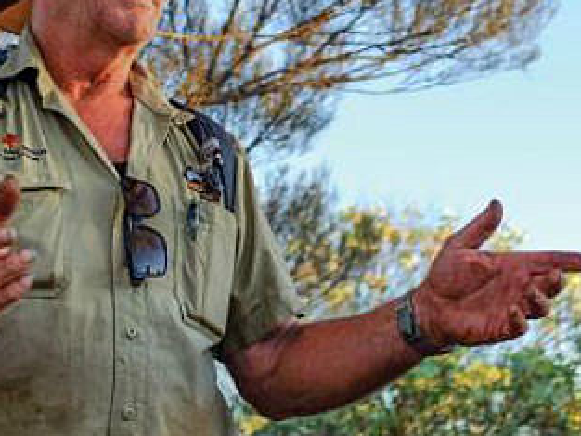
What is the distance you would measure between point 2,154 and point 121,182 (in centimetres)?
19

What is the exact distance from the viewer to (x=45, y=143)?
2.28 meters

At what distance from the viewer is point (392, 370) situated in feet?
7.42

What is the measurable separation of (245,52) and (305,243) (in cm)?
233

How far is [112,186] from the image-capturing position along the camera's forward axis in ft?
7.49

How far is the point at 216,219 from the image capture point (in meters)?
2.39

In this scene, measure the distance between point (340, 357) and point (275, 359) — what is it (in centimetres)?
16

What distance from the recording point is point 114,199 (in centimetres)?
227

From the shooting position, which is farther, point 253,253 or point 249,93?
point 249,93

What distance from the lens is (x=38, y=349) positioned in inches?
82.8

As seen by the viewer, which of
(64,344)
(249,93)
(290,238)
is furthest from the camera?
(290,238)

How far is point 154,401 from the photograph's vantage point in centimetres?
216

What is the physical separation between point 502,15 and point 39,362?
835 centimetres

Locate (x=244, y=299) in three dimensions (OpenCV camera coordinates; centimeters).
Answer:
(-8, 14, 248)

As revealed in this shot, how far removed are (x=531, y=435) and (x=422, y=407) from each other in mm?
813

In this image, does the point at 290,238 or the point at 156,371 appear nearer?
the point at 156,371

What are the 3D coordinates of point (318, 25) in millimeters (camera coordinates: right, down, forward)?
(176, -1222, 9144)

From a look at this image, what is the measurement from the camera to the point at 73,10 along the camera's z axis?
2445mm

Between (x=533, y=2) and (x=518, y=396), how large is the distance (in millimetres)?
2829

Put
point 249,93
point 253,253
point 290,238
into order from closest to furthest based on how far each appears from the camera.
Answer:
point 253,253, point 249,93, point 290,238

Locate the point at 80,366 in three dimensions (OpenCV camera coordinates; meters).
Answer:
(-0.30, 0.21, 2.12)

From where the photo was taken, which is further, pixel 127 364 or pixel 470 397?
pixel 470 397

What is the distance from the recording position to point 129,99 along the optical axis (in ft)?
8.17
